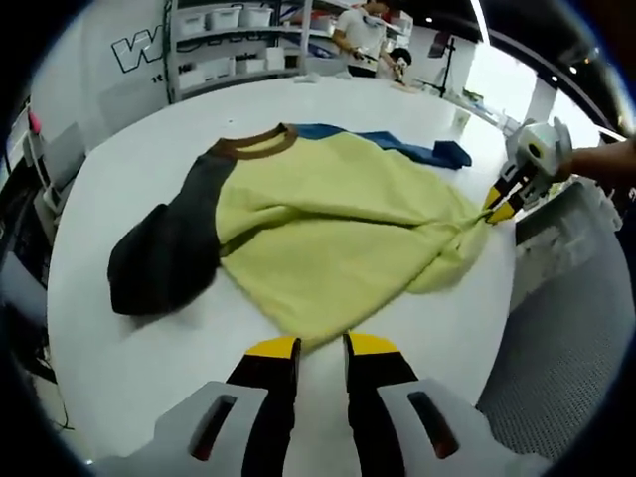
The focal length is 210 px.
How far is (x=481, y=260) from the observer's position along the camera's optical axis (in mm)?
198

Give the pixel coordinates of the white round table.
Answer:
[129, 369]

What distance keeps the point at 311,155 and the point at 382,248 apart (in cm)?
18.5

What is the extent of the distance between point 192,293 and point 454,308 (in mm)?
230

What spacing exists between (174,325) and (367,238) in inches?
7.27

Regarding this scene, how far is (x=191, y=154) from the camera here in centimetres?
29.5

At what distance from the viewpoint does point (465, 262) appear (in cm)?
18.7

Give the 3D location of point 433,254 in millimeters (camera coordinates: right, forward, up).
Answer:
(106, 180, -16)

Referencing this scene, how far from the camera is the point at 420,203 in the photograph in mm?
232

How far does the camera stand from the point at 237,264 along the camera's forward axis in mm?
162

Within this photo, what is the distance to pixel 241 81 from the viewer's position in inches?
75.84

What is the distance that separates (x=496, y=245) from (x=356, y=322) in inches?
9.18

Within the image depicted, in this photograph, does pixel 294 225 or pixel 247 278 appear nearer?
pixel 247 278

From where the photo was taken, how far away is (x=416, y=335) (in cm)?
14.3

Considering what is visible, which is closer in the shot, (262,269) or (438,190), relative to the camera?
(262,269)

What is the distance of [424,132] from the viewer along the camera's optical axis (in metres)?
0.464

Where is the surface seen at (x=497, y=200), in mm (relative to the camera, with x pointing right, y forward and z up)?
(261, 230, 56)

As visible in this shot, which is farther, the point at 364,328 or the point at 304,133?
the point at 304,133
